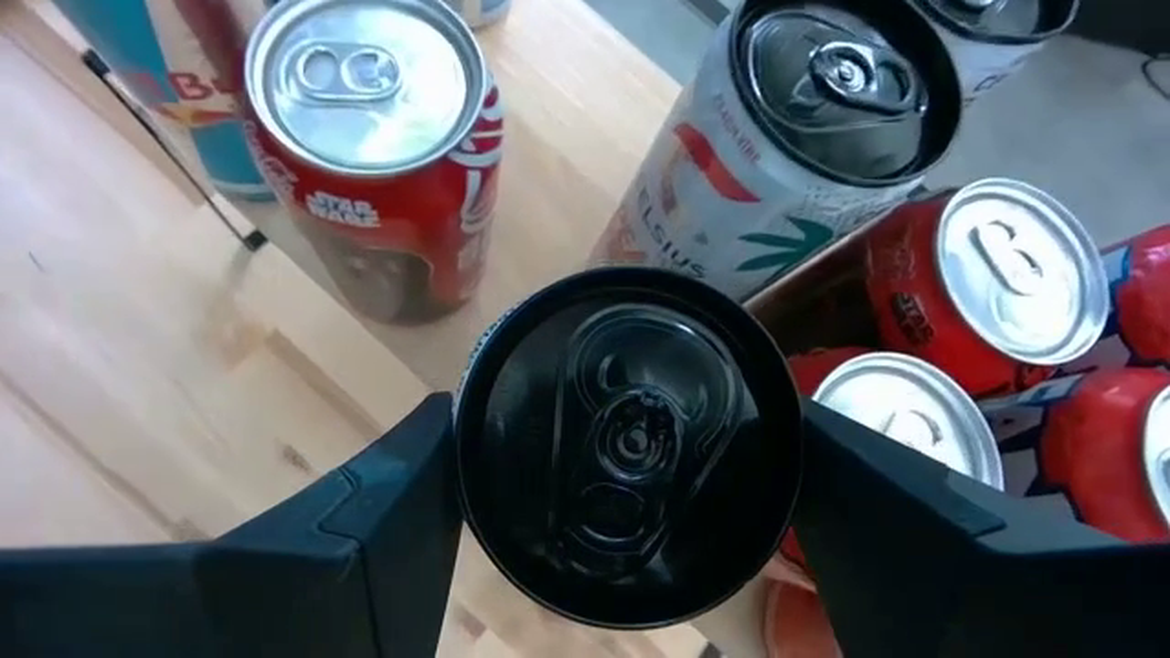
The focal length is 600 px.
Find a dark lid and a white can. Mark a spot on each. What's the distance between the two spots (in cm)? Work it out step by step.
Dark lid: pixel (627, 412), depth: about 9.4 cm
White can: pixel (744, 194), depth: about 13.1 cm
Gap across the image: about 5.1 cm
Depth gap = 13.1 - 9.4 = 3.7 cm
Distance = sqrt(gap across the image^2 + depth gap^2) = sqrt(5.1^2 + 3.7^2) = 6.3 cm
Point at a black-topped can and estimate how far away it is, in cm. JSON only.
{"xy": [993, 30], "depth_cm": 14.0}
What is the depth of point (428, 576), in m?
0.079
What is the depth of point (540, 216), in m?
0.274
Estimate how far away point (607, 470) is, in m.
0.092
